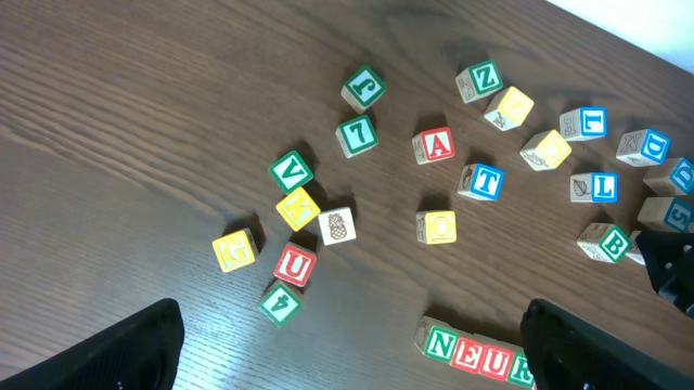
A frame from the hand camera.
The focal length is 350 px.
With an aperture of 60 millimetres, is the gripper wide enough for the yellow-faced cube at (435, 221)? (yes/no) Yes
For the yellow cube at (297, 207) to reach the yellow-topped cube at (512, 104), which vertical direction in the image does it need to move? Up
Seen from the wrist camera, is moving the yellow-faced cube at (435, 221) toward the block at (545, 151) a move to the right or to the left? Right
